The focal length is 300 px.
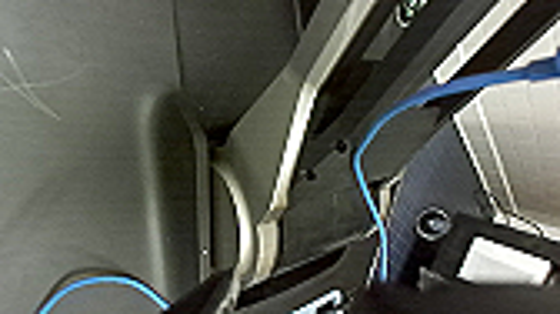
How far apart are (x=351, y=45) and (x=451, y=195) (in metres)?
1.548

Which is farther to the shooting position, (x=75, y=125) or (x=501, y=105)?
(x=501, y=105)

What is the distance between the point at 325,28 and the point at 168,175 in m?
0.173

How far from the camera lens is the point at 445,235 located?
114.3 cm

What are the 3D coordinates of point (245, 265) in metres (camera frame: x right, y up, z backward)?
(-0.025, -0.079, -0.237)

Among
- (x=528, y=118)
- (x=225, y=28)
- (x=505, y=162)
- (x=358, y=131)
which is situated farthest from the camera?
(x=505, y=162)

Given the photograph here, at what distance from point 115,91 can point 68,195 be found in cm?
8.9

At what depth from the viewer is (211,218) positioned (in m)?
0.264

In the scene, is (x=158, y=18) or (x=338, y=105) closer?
(x=338, y=105)

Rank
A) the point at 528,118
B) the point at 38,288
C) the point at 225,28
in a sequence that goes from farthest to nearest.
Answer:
the point at 528,118, the point at 225,28, the point at 38,288

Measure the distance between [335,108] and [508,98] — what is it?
125.8 cm

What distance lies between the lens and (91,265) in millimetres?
240

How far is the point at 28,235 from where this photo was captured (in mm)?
215

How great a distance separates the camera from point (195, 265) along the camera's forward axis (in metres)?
0.271

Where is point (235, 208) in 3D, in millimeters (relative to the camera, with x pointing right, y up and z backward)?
(-32, -34, -234)

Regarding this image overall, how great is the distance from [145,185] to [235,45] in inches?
7.39

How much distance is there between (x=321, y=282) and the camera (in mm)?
405

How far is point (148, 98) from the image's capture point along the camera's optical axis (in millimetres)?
258

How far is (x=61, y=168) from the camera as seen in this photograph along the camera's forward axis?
0.738 feet

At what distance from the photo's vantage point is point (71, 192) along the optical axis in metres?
0.229

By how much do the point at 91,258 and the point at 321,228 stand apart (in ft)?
0.630

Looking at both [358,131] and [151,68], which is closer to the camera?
[358,131]

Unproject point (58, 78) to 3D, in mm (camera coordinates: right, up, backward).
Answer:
(-162, 65, -221)
